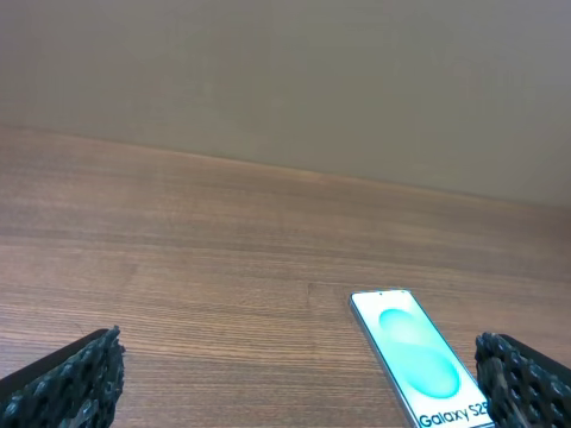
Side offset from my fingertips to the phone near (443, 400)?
10.3 centimetres right
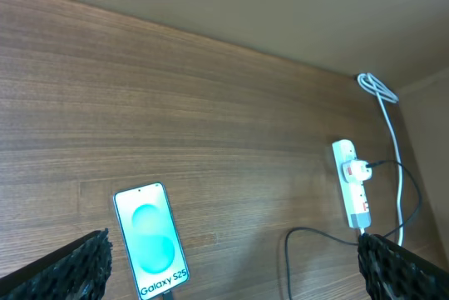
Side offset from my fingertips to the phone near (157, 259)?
11.1 centimetres left
